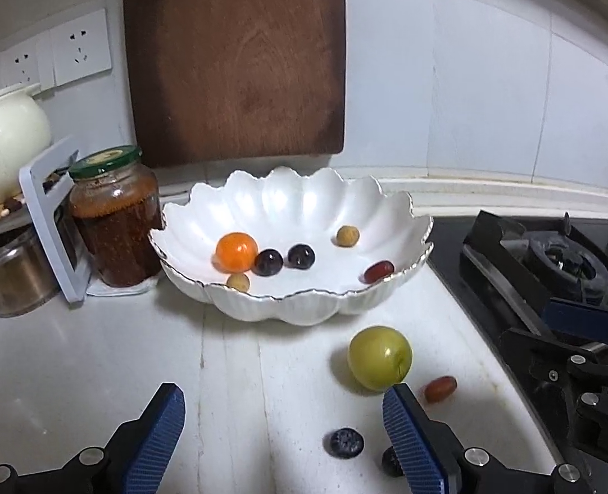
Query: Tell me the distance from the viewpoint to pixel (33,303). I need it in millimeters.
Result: about 317 millimetres
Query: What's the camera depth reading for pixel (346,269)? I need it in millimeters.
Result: about 367 millimetres
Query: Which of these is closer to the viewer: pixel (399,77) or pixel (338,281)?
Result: pixel (338,281)
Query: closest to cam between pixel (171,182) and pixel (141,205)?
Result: pixel (141,205)
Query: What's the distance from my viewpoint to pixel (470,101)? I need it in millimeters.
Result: about 473 millimetres
